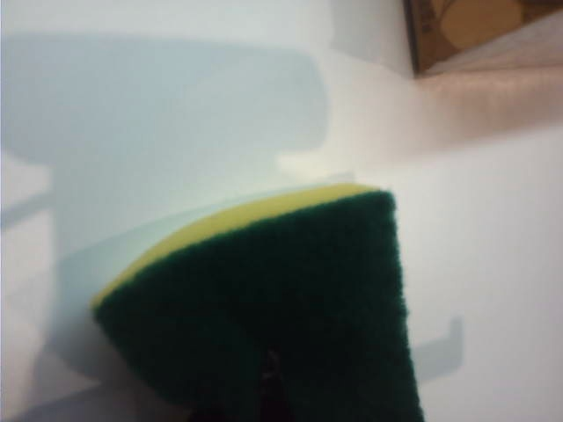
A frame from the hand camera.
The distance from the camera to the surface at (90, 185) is 9.3cm.
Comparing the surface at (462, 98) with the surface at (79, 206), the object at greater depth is the surface at (462, 98).
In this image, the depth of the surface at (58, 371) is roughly 9.1cm.
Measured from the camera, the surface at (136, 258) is 9.7cm away.
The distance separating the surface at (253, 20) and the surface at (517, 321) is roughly 15.4cm.
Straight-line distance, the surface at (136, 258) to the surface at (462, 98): 12.2cm.
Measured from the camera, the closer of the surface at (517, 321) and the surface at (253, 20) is the surface at (253, 20).
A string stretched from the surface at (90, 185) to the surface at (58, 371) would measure 4.3cm.
